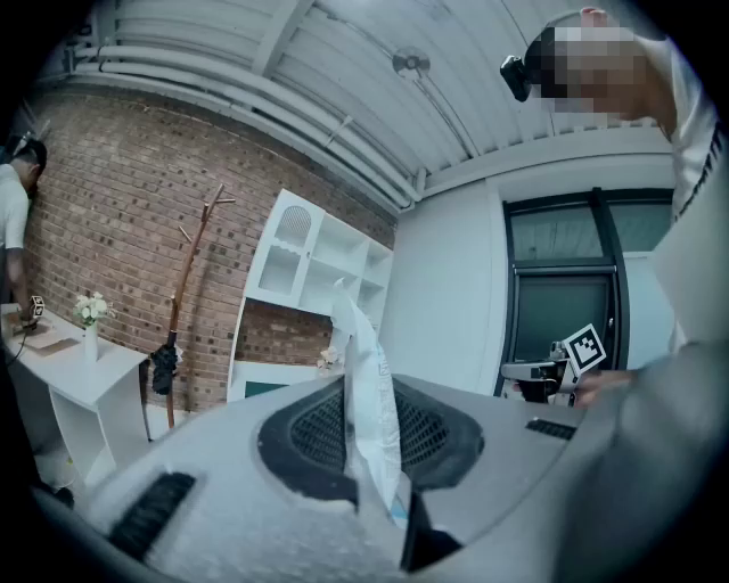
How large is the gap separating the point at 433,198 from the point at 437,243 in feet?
1.979

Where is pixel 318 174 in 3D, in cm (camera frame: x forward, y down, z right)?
(136.4, -104.9, -41.9)

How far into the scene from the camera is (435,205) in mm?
1678

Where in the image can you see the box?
(264, 389)

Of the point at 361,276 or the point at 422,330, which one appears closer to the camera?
the point at 361,276

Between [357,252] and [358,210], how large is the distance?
0.576m

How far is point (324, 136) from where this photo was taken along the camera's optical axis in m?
1.052

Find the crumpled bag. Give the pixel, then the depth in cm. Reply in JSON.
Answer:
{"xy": [368, 399], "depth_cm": 9.2}

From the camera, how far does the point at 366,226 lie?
171.6 centimetres

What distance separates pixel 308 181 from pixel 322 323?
1.237m

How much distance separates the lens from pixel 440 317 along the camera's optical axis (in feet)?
4.406

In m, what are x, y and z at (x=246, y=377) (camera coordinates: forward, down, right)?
(0.887, 0.549, -0.739)

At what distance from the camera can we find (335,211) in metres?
1.481

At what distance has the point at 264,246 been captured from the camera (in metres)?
0.833

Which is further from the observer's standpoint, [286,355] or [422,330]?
[422,330]

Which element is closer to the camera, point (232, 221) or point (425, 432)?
point (425, 432)

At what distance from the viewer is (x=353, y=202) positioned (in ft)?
5.310

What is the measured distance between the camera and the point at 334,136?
3.576 feet

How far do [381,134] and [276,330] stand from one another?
194.8cm
